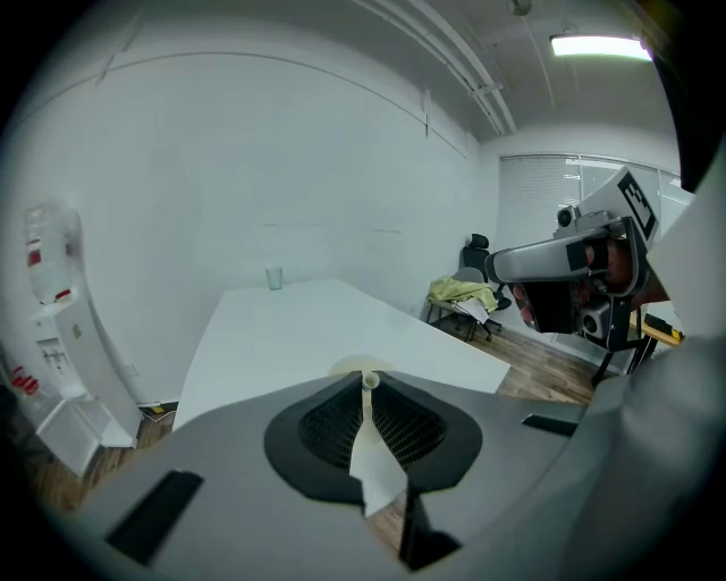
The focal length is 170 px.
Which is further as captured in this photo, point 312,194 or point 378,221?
point 378,221

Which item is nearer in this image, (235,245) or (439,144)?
(235,245)

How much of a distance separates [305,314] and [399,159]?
129.9 cm

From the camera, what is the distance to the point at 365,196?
1.037 meters

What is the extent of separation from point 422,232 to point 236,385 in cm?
157.2

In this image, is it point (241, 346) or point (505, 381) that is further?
point (505, 381)

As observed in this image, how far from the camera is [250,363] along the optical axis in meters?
0.283

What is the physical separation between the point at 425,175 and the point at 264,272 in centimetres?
148.1

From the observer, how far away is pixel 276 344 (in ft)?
1.171

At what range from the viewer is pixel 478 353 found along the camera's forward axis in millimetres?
356

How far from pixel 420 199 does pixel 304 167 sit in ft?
3.189

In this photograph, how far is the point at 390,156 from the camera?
3.439ft

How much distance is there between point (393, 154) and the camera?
3.467ft

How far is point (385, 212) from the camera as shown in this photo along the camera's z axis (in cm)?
115.7

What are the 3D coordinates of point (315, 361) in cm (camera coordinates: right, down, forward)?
(-9.4, 14.2, 31.9)

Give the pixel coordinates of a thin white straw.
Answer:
(369,384)

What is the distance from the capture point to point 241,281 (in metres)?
0.755

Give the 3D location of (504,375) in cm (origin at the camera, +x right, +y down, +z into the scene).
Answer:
(29.3, 17.8, 27.6)
